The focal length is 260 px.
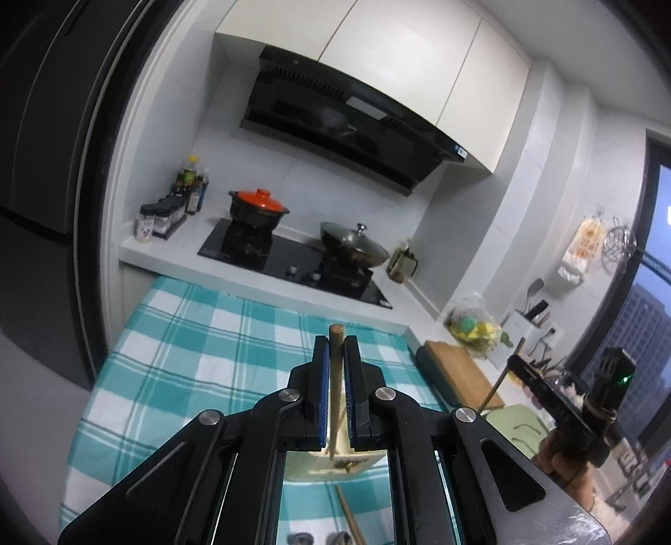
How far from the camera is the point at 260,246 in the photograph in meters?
0.943

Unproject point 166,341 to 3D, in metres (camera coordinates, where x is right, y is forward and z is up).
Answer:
(-0.367, 0.474, -0.140)

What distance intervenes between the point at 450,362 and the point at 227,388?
675 mm

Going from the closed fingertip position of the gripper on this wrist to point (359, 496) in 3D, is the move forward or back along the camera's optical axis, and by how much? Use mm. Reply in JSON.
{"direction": "forward", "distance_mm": 211}

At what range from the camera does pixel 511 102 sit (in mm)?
789

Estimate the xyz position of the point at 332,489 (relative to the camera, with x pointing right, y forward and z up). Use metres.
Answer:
(-0.001, 0.343, -0.370)

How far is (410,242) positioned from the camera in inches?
56.33

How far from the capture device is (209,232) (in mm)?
926

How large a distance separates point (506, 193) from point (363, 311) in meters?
0.792

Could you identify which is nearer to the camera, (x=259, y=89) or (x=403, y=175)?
(x=259, y=89)

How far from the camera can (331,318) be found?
847 mm

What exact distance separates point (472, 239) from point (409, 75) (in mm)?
736

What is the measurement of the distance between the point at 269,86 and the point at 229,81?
11.78 inches

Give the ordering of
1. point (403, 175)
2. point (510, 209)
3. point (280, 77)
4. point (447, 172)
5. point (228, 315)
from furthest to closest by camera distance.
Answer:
1. point (447, 172)
2. point (403, 175)
3. point (510, 209)
4. point (280, 77)
5. point (228, 315)

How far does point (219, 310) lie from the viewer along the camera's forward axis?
2.140 ft

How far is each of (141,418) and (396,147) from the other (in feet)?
4.057

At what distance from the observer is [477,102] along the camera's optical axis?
78.0 centimetres

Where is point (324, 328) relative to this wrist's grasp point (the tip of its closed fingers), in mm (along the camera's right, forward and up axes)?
(-26, 668, -123)

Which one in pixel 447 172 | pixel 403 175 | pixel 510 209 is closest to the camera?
pixel 510 209

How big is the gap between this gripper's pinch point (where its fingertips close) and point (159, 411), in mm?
411

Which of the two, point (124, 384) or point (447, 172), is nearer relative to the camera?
point (124, 384)

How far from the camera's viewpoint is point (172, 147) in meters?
0.721

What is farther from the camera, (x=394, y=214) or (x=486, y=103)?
(x=394, y=214)

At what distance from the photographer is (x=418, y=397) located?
2.190 ft

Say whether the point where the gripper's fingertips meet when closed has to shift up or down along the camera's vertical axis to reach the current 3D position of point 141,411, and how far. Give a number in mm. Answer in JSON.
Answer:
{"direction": "down", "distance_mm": 194}

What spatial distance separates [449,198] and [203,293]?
1216 millimetres

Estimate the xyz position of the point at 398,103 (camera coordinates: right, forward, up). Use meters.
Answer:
(0.234, 0.759, 0.626)
